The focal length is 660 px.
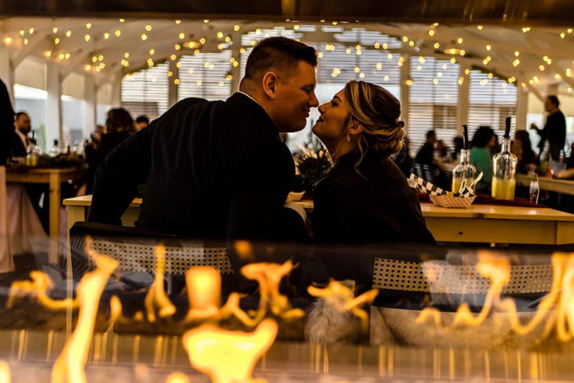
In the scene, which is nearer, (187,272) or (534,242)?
(187,272)

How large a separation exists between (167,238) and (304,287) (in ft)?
1.04

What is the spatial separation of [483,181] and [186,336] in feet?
16.4

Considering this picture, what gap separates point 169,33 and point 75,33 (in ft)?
7.09

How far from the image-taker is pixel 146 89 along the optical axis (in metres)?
17.9

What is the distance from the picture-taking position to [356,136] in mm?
2056

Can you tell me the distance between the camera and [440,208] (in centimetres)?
287

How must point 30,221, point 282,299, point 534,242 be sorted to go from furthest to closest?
point 30,221 > point 534,242 > point 282,299

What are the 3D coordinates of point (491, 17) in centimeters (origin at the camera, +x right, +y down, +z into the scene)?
(35, -30, 114)

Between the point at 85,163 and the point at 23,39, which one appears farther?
the point at 23,39

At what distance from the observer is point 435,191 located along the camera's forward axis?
3019 mm

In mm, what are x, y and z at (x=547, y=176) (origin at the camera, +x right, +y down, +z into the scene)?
(2294, -135, 5813)

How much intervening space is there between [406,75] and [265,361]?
16.8m

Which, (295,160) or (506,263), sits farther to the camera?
(295,160)

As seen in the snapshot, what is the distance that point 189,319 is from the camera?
1.04 metres

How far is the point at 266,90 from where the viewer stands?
1.78m

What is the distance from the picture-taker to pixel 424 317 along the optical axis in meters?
1.19

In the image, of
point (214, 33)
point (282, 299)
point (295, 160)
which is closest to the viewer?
point (282, 299)

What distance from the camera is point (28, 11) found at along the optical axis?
1143 millimetres

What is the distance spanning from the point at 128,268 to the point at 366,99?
1.07 m

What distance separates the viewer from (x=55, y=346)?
1012 mm

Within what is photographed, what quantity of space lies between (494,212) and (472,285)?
1733mm

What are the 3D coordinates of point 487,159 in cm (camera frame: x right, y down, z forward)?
(185, -29, 609)
